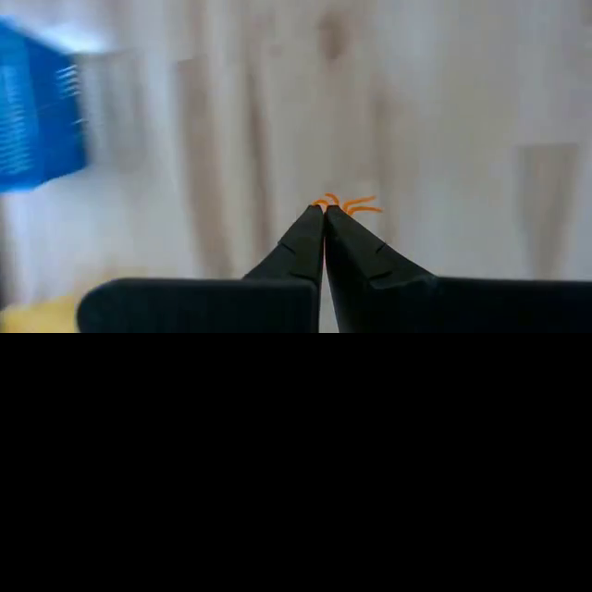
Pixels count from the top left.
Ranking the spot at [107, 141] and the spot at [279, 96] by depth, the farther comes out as the spot at [107, 141].
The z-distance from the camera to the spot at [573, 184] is 0.188 m.
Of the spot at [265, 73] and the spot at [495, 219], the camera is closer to the spot at [495, 219].
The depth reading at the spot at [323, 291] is 0.253 m.
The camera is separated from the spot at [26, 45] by 0.270 m.
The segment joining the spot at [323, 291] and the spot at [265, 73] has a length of 0.188 m.
